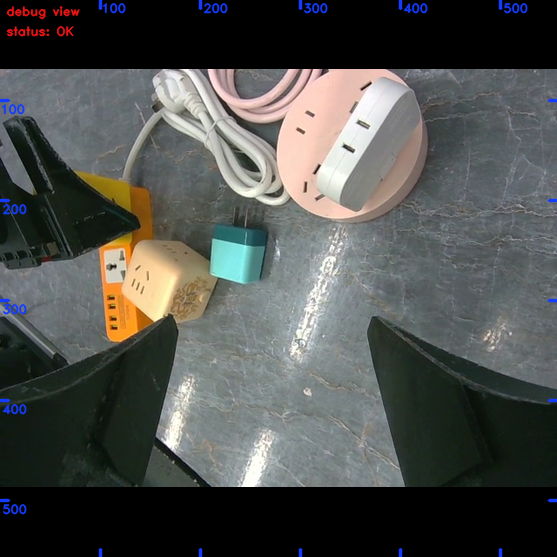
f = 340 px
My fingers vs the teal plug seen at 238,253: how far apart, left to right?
28 millimetres left
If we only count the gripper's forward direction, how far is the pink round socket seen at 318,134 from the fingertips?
147 millimetres
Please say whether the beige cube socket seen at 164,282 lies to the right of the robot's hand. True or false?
False
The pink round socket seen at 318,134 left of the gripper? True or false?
False
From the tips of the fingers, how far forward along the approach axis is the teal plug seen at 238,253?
114 millimetres
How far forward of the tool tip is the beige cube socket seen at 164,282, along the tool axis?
96 millimetres
